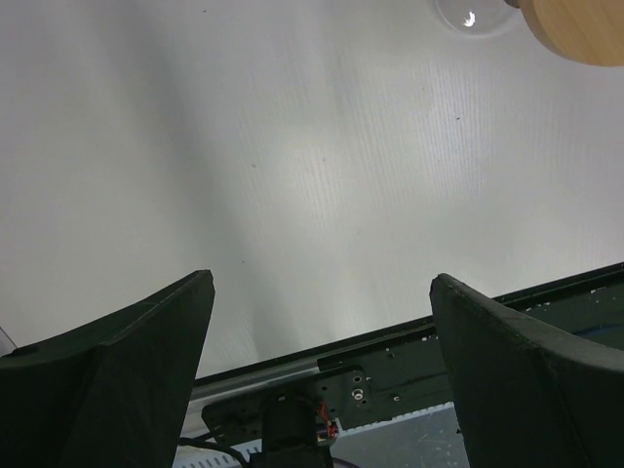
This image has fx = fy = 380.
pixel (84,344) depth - 78 millimetres
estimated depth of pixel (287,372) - 439 millimetres
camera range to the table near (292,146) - 330 millimetres
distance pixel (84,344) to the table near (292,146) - 272 millimetres
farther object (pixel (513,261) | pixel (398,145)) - pixel (513,261)
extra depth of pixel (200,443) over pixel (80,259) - 112 millimetres
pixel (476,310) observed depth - 105 millimetres
